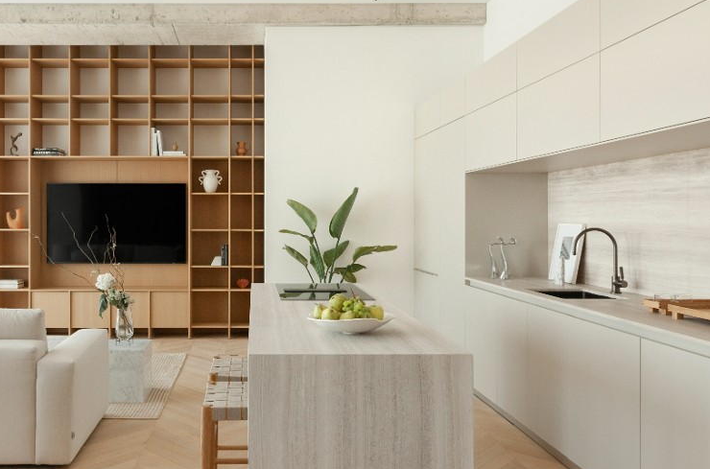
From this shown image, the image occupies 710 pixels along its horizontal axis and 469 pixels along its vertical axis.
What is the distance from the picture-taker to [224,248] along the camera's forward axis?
671cm

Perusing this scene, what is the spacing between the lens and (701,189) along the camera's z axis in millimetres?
3168

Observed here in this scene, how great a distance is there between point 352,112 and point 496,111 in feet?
6.83

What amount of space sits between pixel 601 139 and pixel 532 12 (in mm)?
2368

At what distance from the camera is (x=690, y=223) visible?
3.25 m

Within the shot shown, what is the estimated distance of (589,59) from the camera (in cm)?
323

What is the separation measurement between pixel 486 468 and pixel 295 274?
3.18 m

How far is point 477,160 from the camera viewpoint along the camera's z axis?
4.56 metres

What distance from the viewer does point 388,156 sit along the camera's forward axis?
6133mm

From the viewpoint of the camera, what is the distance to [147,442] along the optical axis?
11.0 feet

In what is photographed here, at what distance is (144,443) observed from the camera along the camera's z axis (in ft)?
11.0

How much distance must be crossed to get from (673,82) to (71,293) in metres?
5.72

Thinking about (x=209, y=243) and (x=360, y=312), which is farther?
(x=209, y=243)

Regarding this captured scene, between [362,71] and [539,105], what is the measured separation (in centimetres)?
270

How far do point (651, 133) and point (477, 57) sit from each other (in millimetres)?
3702

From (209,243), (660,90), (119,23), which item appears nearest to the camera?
(660,90)

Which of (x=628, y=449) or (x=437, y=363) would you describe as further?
(x=628, y=449)

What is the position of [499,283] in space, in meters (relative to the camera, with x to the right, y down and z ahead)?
(0.89, 0.32, 4.23)

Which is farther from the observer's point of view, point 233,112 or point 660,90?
point 233,112

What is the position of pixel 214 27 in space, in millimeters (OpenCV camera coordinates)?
(-1309, -1903, 5962)

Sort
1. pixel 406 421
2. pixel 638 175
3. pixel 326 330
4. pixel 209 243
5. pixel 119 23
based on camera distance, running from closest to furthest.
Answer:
pixel 406 421, pixel 326 330, pixel 638 175, pixel 119 23, pixel 209 243

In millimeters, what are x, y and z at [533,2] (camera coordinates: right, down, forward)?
(1291, -1706, 5142)

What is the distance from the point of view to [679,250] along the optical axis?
3318 mm
